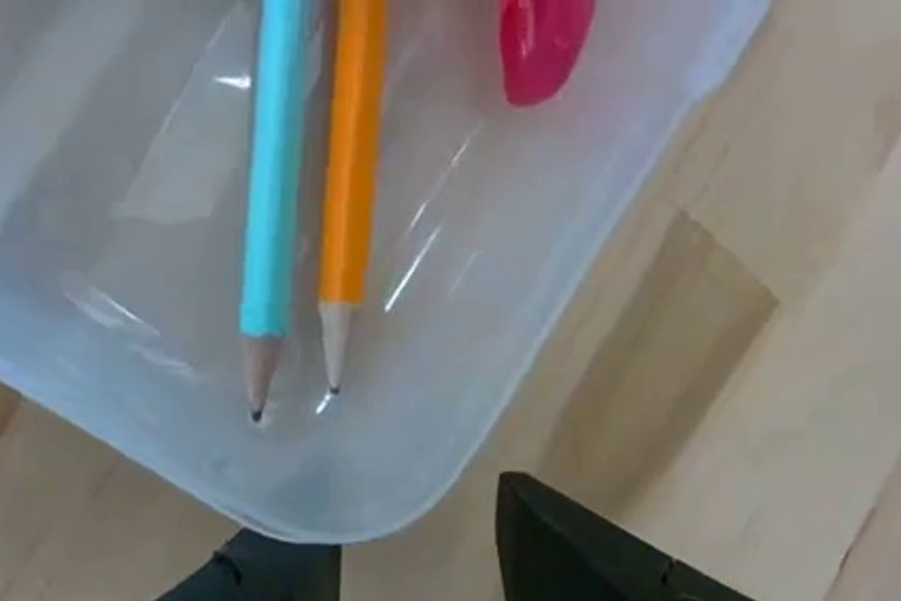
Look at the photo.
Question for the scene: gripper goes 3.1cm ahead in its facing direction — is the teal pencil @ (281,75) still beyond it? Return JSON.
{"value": false}
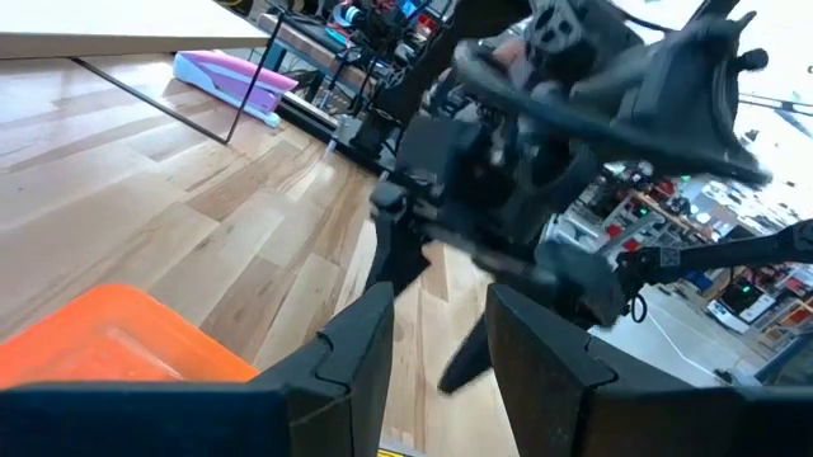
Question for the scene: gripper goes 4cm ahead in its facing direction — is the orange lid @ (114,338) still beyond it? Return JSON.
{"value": true}
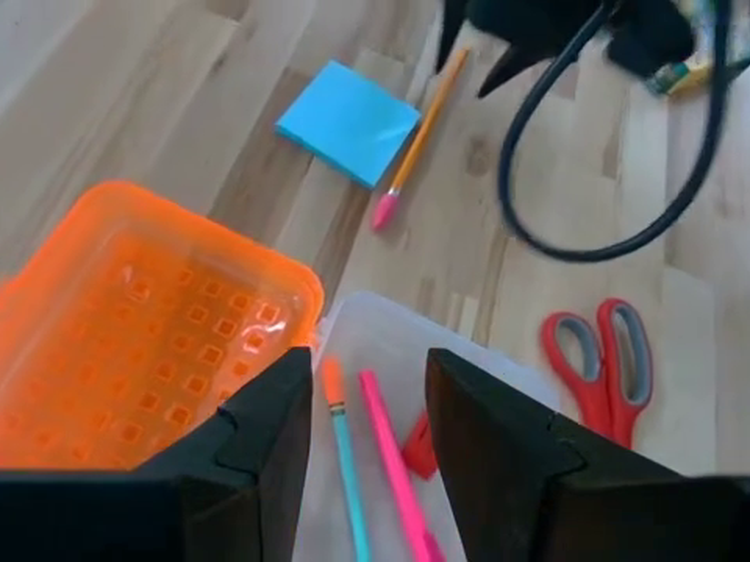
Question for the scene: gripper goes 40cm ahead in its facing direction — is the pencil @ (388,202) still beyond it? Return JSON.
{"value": false}
